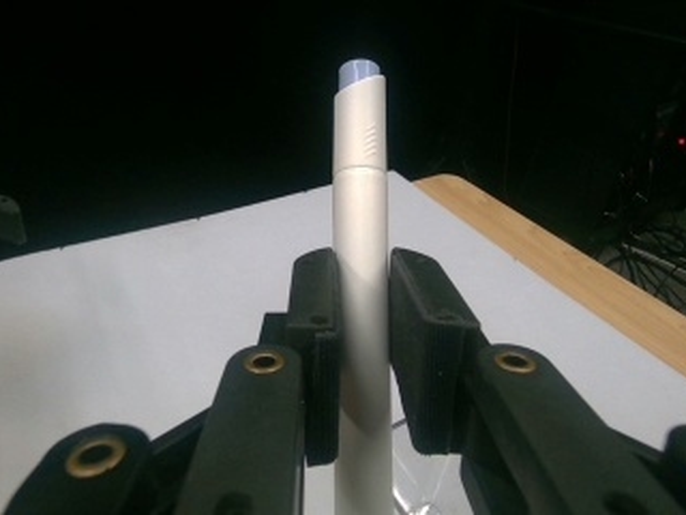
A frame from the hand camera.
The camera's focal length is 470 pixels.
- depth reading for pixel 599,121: 53.7 inches.
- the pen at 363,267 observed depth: 3.5 inches.
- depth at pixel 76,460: 2.0 inches.
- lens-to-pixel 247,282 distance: 15.7 inches.
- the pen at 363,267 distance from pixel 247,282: 12.8 inches.
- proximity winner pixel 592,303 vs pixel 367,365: Pixel 367,365.
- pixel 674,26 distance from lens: 55.4 inches.
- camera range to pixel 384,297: 3.6 inches.
